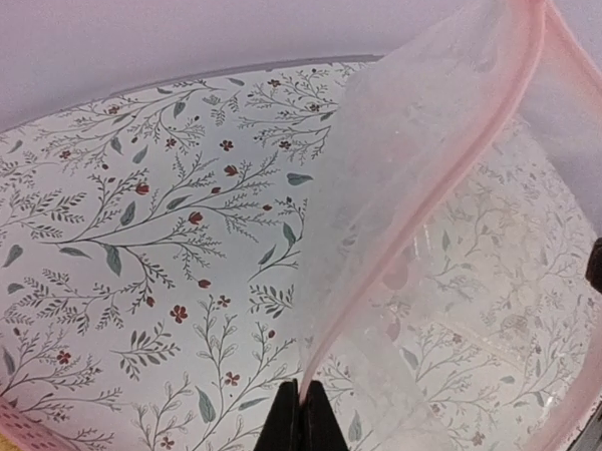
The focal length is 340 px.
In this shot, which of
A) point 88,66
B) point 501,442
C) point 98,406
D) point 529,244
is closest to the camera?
point 98,406

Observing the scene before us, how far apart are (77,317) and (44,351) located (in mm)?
52

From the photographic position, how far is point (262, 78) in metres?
0.48

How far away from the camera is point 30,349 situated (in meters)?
0.25

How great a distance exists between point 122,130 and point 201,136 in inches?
4.22

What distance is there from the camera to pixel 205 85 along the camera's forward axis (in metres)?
0.46

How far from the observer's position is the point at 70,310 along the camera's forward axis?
11.04 inches

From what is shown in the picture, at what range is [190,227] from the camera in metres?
0.35

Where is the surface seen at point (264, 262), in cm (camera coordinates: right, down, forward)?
(-3.8, 3.8, 35.0)

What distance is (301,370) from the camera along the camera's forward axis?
0.31m

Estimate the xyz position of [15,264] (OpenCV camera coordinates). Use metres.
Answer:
(-0.313, 0.044, 0.283)

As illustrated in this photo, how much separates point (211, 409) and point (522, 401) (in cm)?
36.1

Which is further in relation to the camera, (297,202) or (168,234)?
(297,202)

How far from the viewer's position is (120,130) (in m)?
0.39

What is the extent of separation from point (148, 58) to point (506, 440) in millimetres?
683

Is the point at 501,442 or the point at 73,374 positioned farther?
the point at 501,442

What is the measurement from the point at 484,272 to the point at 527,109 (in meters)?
0.42

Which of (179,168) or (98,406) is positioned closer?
(98,406)

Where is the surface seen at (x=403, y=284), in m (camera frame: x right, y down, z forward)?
(0.116, 0.067, 0.372)

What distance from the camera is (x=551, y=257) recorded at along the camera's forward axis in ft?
1.45

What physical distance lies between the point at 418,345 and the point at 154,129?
16.12 inches

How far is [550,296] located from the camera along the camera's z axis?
40.6 centimetres

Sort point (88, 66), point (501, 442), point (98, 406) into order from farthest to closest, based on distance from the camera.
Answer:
1. point (88, 66)
2. point (501, 442)
3. point (98, 406)
